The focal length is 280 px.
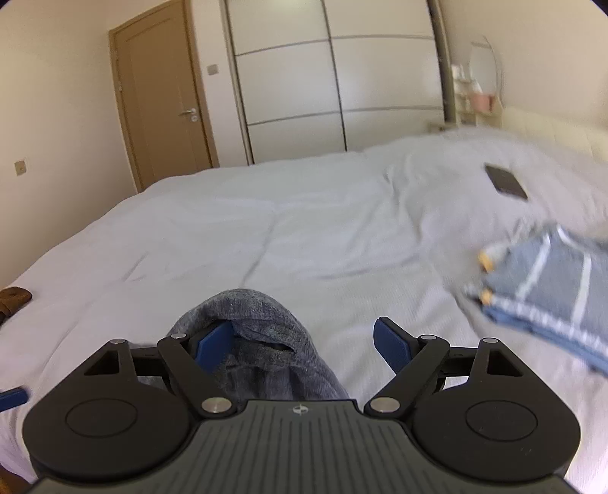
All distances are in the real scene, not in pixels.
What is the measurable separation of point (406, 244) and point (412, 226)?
0.065 meters

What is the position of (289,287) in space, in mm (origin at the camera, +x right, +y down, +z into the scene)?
(-19, 35, 383)

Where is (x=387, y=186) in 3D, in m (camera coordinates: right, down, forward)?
(0.216, -0.194, 0.691)

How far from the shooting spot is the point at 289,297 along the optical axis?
0.340 meters

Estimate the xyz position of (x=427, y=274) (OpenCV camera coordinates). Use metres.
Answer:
(0.168, 0.018, 0.360)

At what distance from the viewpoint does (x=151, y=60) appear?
5.615 feet

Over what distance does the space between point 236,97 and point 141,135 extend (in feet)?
3.096

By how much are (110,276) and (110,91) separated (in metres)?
2.441

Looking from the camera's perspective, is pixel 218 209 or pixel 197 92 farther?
pixel 197 92

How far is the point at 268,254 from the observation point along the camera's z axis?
49.7 cm

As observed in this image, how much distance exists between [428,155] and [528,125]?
2.889ft

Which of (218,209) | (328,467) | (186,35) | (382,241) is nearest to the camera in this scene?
(328,467)

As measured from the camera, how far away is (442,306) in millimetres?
294

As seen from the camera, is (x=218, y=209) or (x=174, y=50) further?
(x=174, y=50)

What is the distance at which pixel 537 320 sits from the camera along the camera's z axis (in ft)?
0.716

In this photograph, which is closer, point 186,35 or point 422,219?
point 422,219

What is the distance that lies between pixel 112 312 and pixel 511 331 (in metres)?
0.537

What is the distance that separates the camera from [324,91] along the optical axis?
75.22 inches

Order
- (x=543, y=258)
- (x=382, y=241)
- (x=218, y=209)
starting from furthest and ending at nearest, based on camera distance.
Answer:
(x=218, y=209)
(x=382, y=241)
(x=543, y=258)

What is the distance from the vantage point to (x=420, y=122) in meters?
1.962

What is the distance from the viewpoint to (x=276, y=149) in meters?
2.167

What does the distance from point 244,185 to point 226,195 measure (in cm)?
10.0

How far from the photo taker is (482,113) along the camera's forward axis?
1.419m
